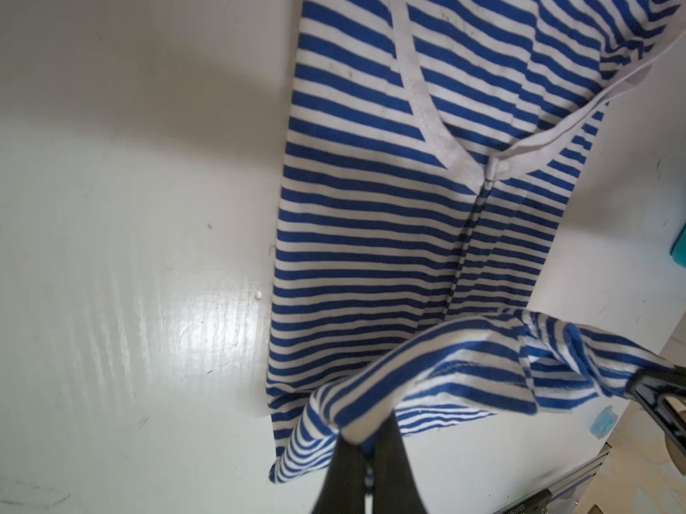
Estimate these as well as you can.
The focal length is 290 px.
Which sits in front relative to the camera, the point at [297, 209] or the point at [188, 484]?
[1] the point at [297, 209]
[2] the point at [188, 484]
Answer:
[1]
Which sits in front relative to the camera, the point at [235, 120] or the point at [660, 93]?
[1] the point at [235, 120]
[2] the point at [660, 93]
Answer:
[1]
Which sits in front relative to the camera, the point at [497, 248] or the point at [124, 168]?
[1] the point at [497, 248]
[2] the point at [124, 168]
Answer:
[2]
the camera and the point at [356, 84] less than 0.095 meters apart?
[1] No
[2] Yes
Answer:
[1]
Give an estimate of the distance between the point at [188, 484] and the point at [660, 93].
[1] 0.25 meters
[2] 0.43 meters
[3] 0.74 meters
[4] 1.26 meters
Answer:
[2]
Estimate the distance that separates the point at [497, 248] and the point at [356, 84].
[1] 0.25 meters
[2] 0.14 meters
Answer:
[2]
